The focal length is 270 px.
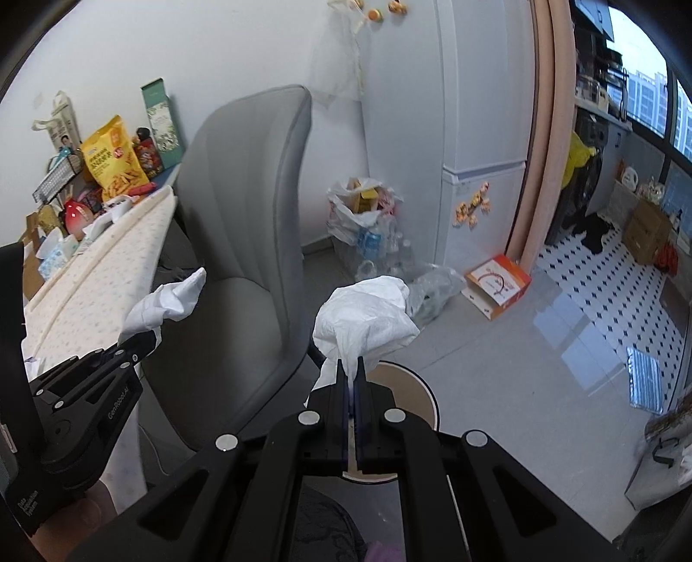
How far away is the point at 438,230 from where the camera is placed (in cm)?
88.1

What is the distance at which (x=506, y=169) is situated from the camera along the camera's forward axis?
74.8 cm

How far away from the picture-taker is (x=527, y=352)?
0.88 metres

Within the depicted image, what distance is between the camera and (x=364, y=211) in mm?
1093

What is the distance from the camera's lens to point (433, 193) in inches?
31.97

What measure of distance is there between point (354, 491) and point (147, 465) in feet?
2.69

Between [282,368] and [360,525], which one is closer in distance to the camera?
[282,368]

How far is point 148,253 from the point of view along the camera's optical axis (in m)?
0.33

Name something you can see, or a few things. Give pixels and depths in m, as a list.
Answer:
- glossy grey floor [519,372]: 0.835 m
- crumpled tissue [366,320]: 0.136 m

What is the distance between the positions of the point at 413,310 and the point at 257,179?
2.054ft

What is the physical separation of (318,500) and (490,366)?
32.25 inches

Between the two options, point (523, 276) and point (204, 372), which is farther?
point (523, 276)

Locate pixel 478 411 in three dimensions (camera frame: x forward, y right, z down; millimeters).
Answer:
(777, 457, 397)

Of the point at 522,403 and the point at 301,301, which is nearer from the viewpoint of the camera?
the point at 301,301

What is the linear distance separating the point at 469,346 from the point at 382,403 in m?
0.99

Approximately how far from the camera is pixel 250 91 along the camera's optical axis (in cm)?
72.0

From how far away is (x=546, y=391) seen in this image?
2.489ft

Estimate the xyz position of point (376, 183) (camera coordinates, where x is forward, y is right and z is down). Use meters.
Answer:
(1.075, 0.130, -0.491)
